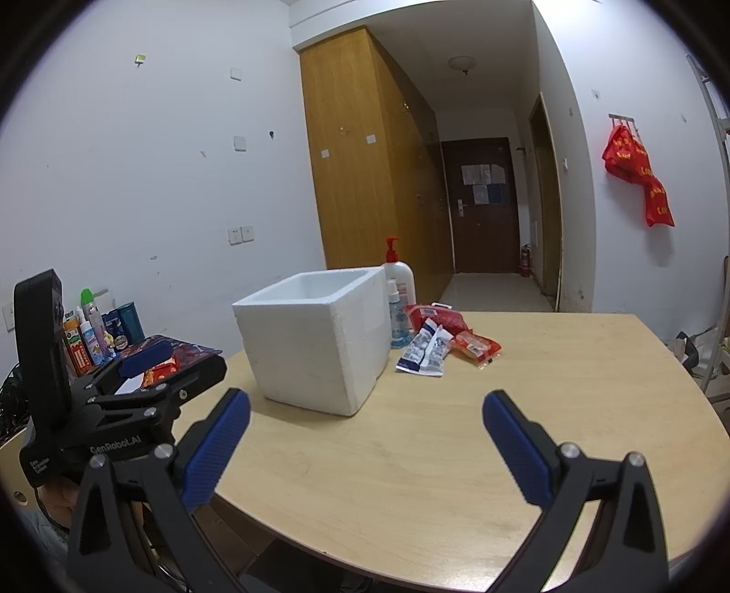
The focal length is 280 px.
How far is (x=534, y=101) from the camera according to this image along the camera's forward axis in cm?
177.4

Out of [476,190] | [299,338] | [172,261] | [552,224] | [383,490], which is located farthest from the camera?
[476,190]

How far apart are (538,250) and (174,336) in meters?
3.62

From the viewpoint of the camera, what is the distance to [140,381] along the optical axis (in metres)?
0.48

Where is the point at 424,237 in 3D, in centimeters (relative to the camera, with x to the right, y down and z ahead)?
(52.0, -64.8, 240.7)

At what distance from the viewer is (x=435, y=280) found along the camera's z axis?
2.83 metres

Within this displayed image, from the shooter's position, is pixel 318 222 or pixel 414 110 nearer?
pixel 318 222

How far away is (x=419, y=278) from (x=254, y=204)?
1433mm

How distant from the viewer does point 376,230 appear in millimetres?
1832

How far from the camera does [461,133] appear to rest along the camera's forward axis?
3.37m

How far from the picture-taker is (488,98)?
269.0 centimetres

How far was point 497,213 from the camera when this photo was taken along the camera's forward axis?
3.60 m

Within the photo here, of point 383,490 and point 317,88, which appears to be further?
point 317,88

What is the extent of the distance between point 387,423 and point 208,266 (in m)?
1.19

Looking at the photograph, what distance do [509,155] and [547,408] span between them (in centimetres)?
417.4

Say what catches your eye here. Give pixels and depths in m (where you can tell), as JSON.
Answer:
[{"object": "pump bottle", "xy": [399, 283]}, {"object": "wooden table", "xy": [547, 402], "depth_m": 0.300}, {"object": "white foam box", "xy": [319, 342], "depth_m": 0.323}, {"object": "blue-and-white packet", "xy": [431, 350], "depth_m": 0.453}, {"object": "small spray bottle", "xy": [395, 314]}]

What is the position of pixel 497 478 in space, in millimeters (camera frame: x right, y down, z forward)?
(130, 166, 217)

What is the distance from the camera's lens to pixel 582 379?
31.9 centimetres
